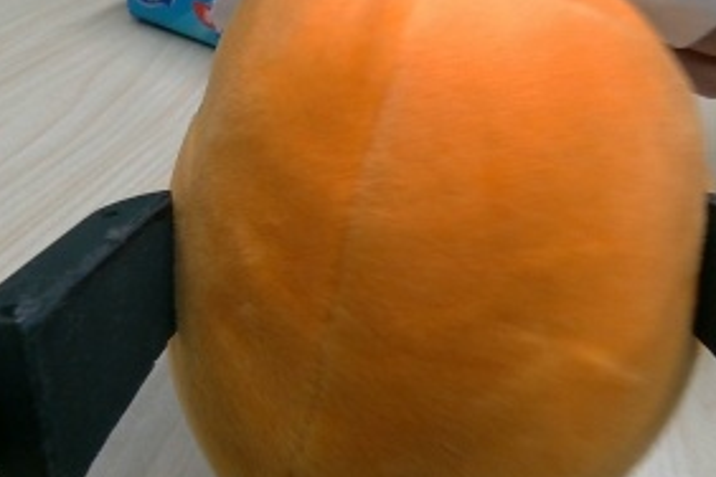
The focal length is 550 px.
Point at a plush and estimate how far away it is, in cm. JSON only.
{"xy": [437, 183], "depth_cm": 6.5}
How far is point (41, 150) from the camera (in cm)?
24.0
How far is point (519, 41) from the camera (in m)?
0.067
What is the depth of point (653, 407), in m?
0.075
